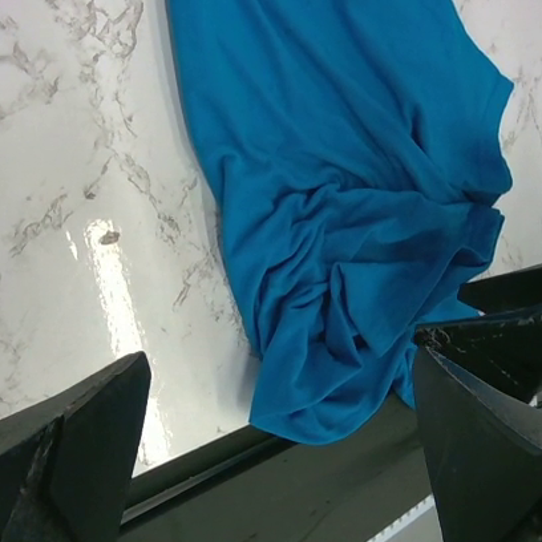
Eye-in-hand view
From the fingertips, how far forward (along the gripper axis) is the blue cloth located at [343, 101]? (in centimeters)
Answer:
25.1 centimeters
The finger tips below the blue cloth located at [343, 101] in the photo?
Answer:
Yes
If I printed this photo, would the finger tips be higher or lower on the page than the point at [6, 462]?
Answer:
Higher
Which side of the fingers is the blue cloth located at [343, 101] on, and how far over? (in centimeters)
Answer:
Right by 4.3 centimeters
